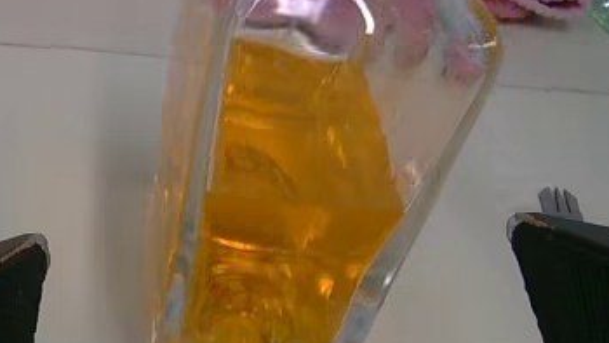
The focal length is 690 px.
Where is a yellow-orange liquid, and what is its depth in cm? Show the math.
Position in the image: (305, 202)
Edges: (207, 193), (391, 229)
Apparent size = √((391 - 207)² + (229 - 193)²) = 187 px
Real size ≈ 4.1 cm
Depth = focal length × real size / apparent size = 690 × 4.1 / 187 = 15.1 cm
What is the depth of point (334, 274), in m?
0.159
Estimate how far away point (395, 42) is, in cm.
12.8
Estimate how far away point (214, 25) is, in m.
0.127
